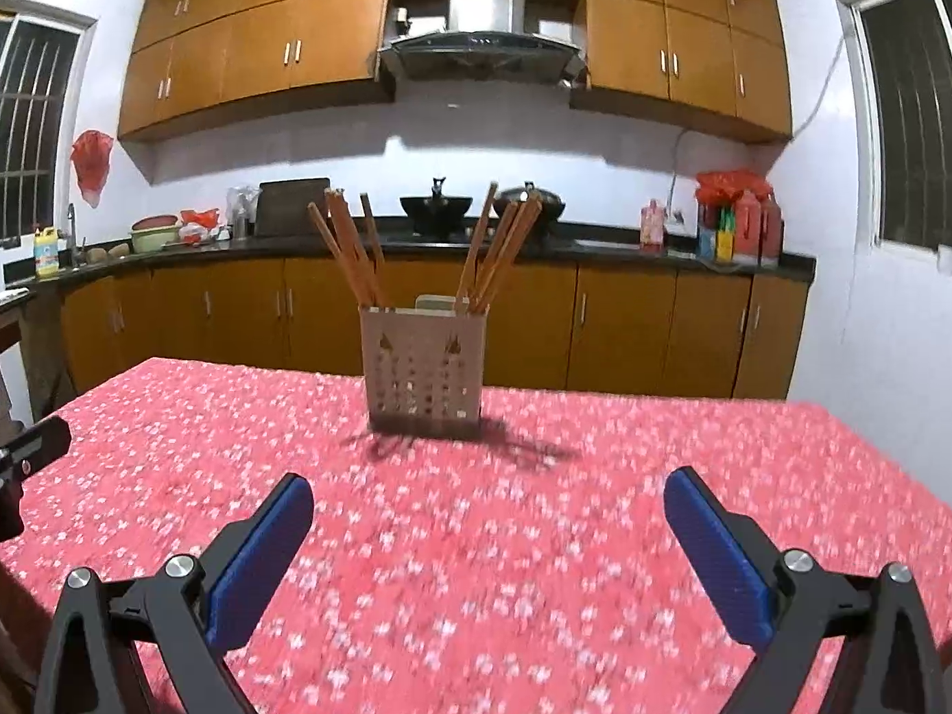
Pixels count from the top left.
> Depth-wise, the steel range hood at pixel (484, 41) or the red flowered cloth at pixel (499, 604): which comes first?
the red flowered cloth
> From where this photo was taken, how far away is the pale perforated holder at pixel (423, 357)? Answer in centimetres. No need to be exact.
44 cm
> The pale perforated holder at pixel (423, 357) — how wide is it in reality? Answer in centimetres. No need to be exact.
13 cm
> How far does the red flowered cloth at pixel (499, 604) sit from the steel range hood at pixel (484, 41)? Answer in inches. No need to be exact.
73 in
